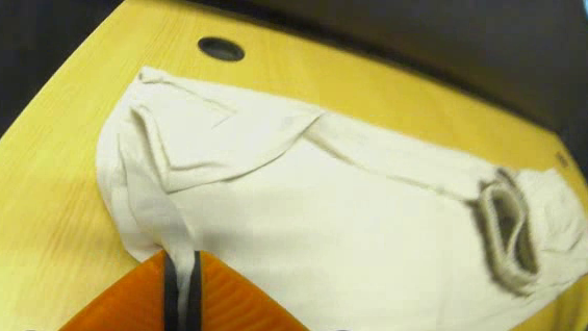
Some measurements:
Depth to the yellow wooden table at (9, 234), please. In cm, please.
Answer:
approx. 13.6 cm
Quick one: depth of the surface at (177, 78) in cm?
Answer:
approx. 26.9 cm
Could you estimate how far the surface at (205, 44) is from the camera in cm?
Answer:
approx. 35.3 cm
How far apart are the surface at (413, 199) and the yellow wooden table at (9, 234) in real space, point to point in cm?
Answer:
approx. 28.7 cm
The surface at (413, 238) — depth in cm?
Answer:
approx. 23.5 cm
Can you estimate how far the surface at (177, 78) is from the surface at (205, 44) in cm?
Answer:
approx. 11.2 cm
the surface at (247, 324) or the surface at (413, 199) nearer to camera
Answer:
the surface at (247, 324)
